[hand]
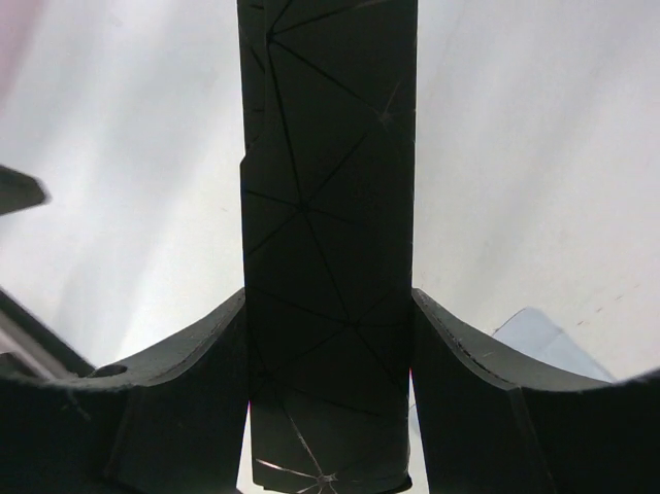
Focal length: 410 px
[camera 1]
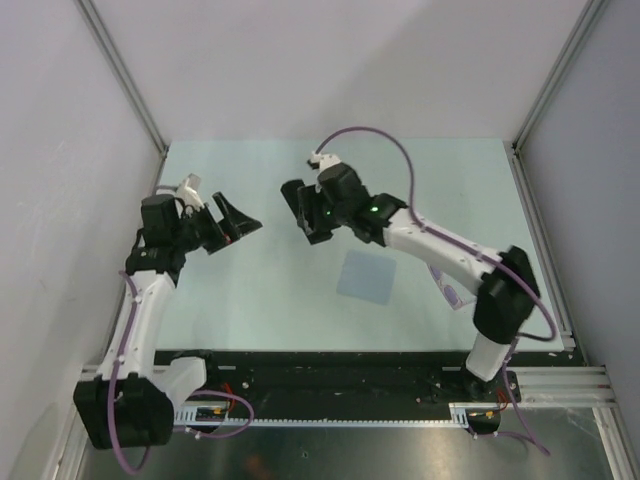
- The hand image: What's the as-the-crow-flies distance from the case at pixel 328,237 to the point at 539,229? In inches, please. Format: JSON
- {"estimate_in": 9.2}
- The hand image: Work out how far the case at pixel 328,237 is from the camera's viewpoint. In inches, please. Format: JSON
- {"estimate_in": 4.9}
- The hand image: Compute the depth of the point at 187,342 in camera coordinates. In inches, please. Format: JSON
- {"estimate_in": 3.6}
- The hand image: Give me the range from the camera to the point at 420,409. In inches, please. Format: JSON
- {"estimate_in": 4.7}
